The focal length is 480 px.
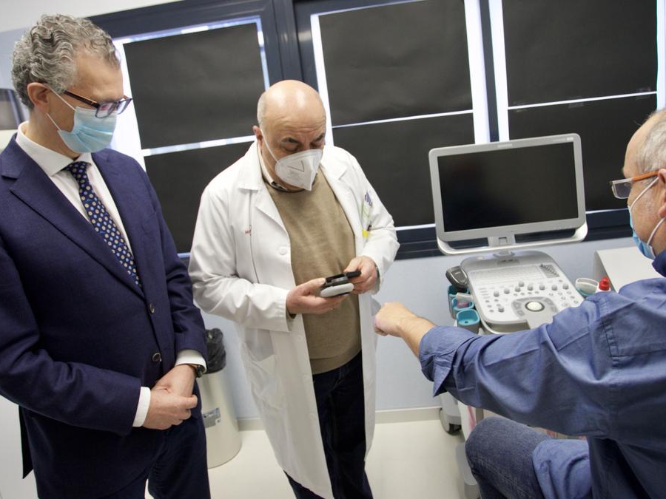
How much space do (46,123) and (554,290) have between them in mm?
1469

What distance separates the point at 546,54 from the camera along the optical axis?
6.72 feet

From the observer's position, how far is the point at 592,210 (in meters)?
2.16

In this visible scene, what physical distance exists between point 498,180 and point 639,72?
950mm

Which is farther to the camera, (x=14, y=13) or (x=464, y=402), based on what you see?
(x=14, y=13)

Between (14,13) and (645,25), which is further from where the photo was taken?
(14,13)

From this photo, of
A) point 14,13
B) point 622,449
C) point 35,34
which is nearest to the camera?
point 622,449

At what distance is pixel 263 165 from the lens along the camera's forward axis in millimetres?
1451

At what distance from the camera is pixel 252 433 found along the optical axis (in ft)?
8.49

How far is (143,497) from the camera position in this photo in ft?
4.10

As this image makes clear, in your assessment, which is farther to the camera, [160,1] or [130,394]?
[160,1]

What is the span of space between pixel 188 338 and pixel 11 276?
0.44 m

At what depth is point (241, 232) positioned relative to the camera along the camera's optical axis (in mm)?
1407

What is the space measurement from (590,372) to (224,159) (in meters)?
1.98

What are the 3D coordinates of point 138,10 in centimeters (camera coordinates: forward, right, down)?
(226, -89, -109)

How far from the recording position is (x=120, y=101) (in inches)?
44.1

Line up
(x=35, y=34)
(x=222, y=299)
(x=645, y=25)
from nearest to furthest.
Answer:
1. (x=35, y=34)
2. (x=222, y=299)
3. (x=645, y=25)

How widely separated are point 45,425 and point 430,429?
1.78 meters

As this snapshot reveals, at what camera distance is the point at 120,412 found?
1041 mm

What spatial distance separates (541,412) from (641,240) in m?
0.41

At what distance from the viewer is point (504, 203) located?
173cm

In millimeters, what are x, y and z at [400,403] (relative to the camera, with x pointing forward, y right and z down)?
(2453, 350, 790)

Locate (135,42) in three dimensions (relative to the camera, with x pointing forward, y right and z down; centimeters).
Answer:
(229, -91, -96)
